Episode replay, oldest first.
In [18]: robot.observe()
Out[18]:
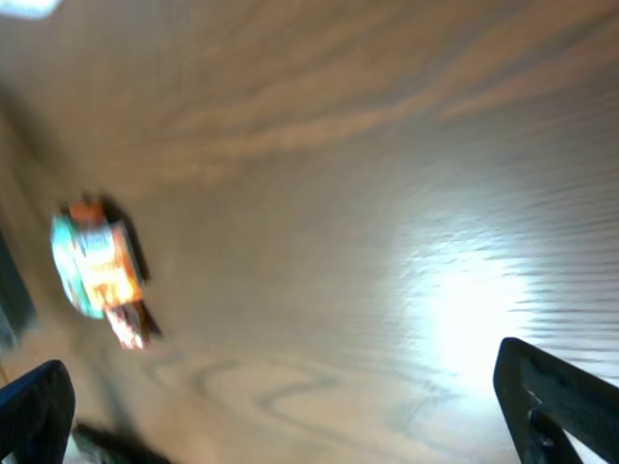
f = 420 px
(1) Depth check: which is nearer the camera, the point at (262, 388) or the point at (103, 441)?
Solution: point at (262, 388)
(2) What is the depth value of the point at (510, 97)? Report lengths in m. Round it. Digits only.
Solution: 0.20
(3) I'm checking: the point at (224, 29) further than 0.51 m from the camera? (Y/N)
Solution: N
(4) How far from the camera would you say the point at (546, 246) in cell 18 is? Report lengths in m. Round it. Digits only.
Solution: 0.22
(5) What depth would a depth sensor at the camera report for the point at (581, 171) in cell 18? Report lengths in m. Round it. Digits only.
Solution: 0.20
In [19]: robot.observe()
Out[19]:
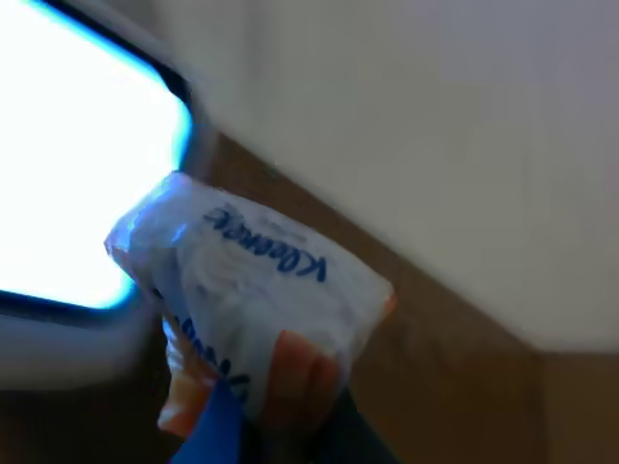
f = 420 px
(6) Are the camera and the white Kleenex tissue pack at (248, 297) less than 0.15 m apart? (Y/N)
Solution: Y
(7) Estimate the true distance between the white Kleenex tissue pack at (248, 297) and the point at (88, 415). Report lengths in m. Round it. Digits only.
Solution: 0.15
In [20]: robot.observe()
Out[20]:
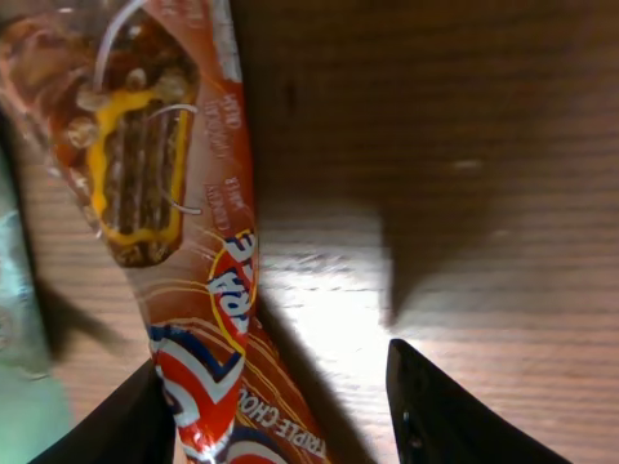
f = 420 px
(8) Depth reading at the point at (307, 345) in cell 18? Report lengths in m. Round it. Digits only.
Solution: 0.34
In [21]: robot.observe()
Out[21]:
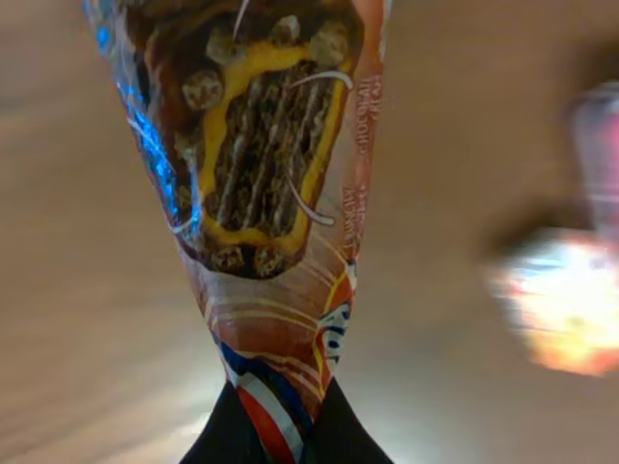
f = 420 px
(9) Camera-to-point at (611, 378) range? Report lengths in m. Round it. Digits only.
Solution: 0.29
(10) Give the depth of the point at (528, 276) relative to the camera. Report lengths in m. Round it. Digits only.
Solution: 0.26
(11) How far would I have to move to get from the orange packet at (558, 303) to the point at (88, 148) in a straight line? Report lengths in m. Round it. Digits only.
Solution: 0.30
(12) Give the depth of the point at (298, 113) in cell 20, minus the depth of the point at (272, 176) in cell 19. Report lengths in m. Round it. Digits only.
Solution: -0.21
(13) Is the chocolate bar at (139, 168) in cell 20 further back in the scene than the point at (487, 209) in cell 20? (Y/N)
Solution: N
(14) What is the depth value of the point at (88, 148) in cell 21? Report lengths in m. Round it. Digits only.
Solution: 0.25
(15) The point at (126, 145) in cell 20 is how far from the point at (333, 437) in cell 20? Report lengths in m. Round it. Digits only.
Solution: 0.10
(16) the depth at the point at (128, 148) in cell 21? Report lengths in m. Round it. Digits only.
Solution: 0.25
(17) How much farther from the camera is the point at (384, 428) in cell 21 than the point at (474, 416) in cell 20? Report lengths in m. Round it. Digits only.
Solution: 0.22
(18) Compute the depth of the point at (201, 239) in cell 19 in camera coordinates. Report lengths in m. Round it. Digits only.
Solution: 0.08
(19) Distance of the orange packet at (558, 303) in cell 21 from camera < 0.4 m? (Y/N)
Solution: Y
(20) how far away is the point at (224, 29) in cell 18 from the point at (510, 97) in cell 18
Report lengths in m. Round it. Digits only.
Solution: 0.18
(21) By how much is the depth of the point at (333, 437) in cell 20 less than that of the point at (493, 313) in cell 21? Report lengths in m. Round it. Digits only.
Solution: 0.16
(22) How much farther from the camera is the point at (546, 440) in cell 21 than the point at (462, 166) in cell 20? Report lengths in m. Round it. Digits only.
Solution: 0.20
